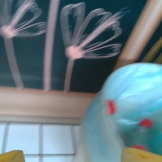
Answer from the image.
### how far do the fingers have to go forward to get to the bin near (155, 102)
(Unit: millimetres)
About 248 mm along the axis.

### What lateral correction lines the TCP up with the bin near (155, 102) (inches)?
My estimate is 7.1 in right.

